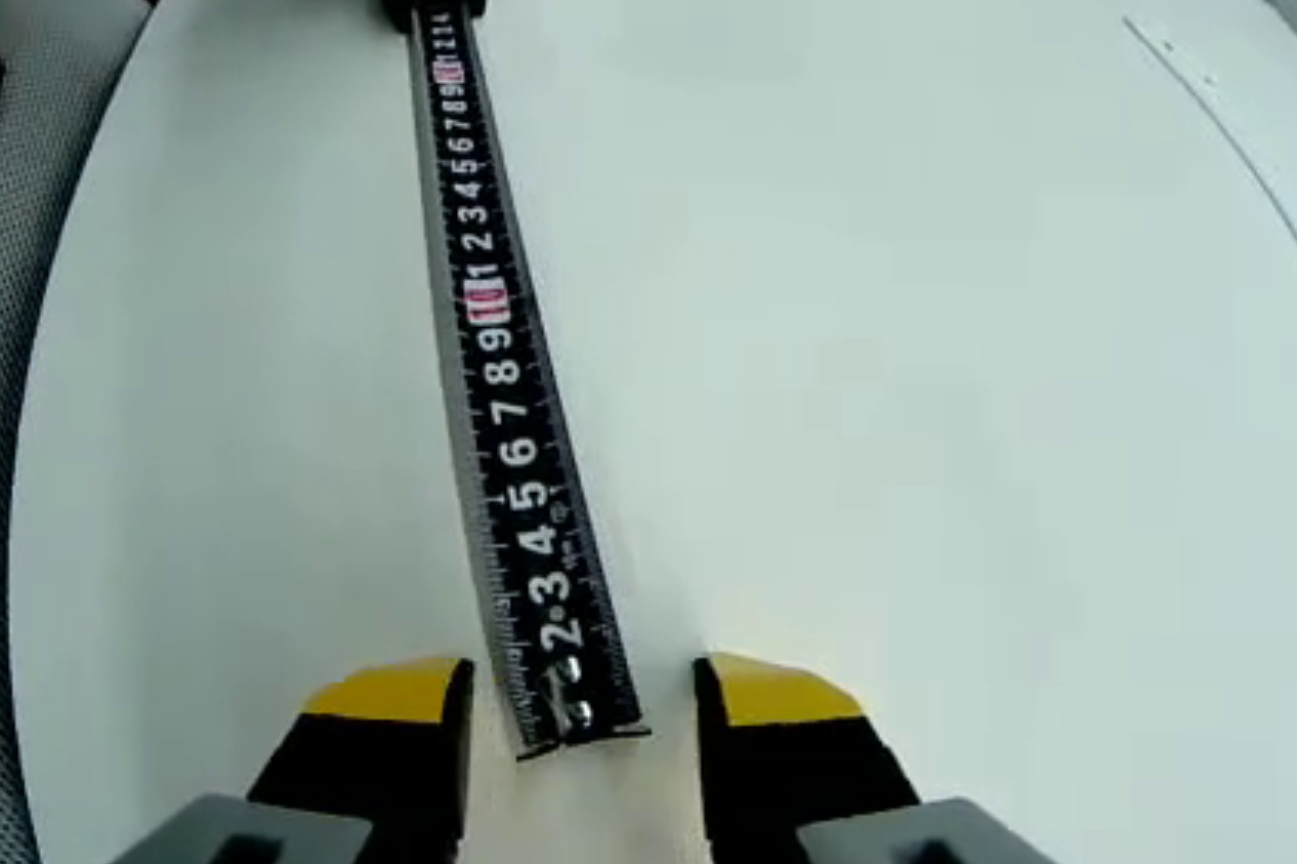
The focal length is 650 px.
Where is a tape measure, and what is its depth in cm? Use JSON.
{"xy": [536, 567], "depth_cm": 13.0}
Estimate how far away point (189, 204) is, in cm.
20.0
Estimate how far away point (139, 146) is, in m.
0.222
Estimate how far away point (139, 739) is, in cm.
11.8
